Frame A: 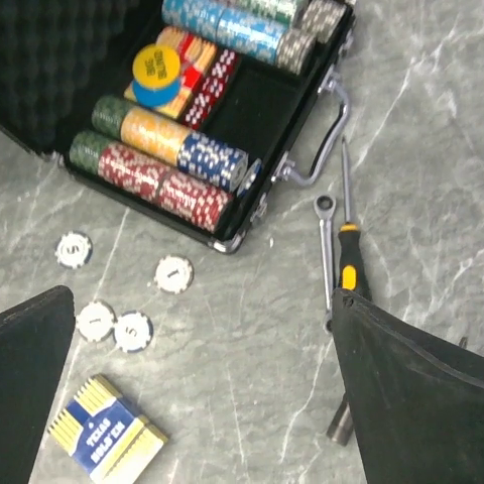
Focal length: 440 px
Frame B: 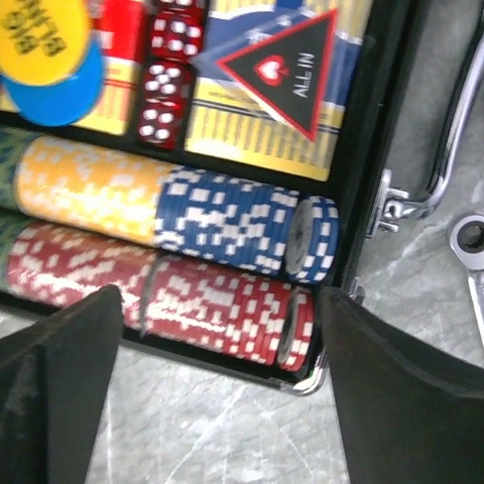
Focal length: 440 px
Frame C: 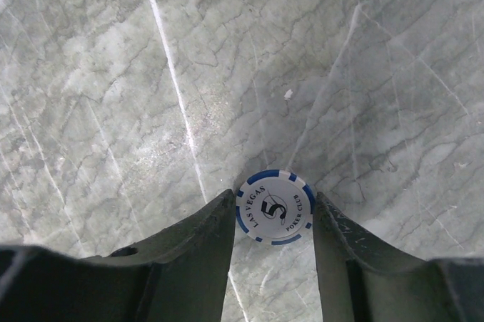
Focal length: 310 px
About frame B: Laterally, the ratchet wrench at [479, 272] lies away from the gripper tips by 12.5 centimeters to the right.
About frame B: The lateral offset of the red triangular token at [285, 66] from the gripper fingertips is 2.5 centimeters to the right.
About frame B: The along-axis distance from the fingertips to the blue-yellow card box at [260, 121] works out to 8.2 centimeters.
